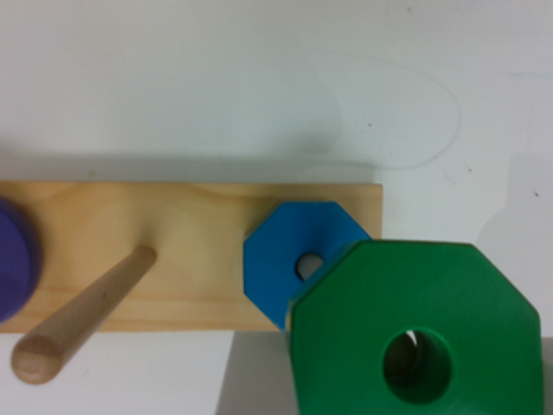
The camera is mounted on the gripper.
distance from the surface at (282, 199) to the surface at (465, 16)	15.6 centimeters
far object the surface at (322, 393) vs the surface at (171, 180)	the surface at (171, 180)
the surface at (465, 16)/the surface at (439, 280) farther from lens	the surface at (465, 16)
the surface at (282, 199) camera depth	30.4 centimeters
the surface at (477, 191) depth from viewpoint	33.0 centimeters
